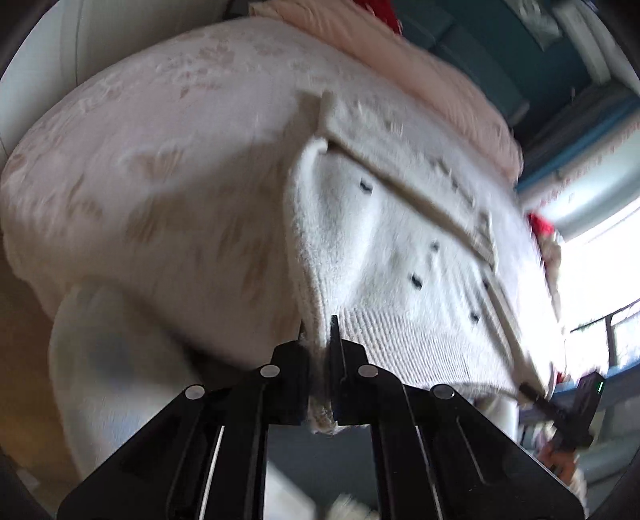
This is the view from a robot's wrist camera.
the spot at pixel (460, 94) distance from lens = 890 mm.
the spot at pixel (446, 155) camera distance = 626 mm.
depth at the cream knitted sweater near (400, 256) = 250 mm.
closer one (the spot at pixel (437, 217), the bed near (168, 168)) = The bed near (168, 168).
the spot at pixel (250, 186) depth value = 236 mm.
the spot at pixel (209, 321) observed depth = 170 mm.
